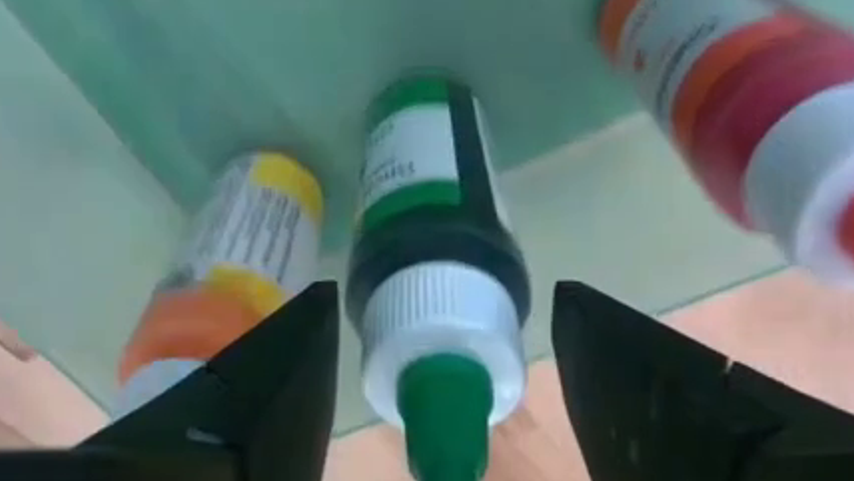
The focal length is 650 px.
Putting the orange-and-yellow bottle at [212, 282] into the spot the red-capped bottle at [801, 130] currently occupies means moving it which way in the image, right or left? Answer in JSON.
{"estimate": "right"}
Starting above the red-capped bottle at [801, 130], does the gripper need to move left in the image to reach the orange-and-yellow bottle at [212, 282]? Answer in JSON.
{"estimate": "yes"}
